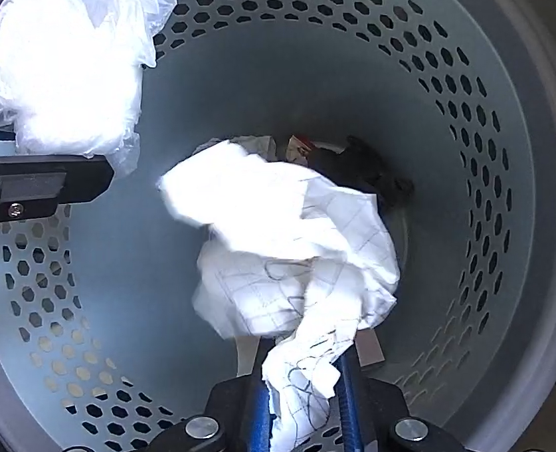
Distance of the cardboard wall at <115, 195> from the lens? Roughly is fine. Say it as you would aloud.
Not in frame.
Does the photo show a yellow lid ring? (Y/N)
N.
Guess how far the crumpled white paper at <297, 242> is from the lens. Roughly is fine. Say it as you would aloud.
Ten centimetres.
